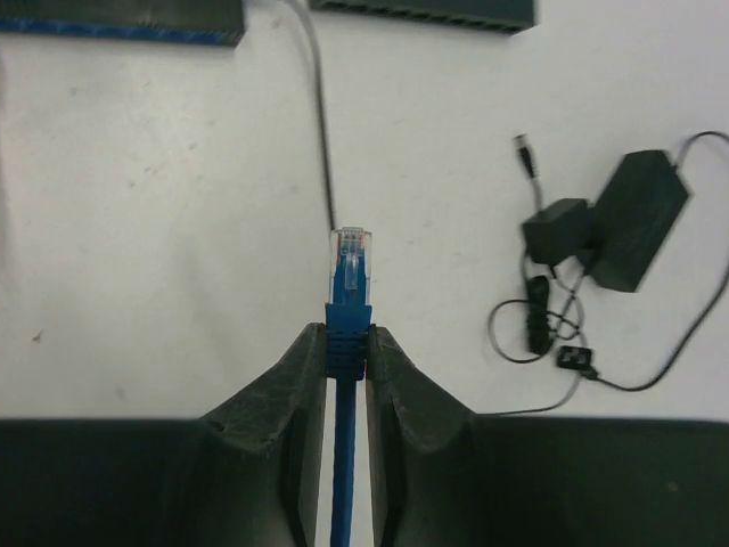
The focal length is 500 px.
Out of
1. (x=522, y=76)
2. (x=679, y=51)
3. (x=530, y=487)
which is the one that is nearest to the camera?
(x=530, y=487)

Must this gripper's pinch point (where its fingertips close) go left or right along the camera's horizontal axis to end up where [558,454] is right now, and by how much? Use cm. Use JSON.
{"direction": "right", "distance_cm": 1.8}

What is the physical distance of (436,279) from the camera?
13.96 inches

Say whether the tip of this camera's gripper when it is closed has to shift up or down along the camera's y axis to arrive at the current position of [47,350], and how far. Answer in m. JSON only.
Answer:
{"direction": "down", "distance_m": 0.021}

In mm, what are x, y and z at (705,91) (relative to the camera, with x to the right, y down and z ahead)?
(329, -175, 477)

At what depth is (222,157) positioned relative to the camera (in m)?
0.275

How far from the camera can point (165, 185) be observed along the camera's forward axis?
26.3cm

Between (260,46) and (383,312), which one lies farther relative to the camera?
(383,312)

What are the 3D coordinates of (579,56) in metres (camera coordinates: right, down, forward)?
(0.171, -0.173, 0.394)

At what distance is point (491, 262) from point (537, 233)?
0.041 meters

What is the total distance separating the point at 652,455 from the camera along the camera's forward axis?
3.2cm

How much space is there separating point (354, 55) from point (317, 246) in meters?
0.121

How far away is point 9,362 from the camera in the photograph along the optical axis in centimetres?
23.9

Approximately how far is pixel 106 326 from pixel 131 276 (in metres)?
0.029

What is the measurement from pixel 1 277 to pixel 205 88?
0.140m

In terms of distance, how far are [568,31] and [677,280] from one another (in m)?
0.269

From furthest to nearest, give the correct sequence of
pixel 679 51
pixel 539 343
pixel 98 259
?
pixel 679 51, pixel 539 343, pixel 98 259

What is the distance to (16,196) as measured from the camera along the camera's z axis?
232mm

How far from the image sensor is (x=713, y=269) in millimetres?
521

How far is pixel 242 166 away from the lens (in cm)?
28.1

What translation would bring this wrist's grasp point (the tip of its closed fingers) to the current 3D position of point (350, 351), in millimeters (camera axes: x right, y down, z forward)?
(2, 4, -10)

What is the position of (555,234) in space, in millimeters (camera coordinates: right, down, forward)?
(141, -29, 368)

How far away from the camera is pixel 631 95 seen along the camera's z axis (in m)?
0.429

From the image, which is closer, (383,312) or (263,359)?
(263,359)

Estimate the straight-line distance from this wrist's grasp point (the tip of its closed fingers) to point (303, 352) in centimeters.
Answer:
3.6

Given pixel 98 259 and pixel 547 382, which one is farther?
pixel 547 382

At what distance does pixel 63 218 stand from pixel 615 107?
421 mm
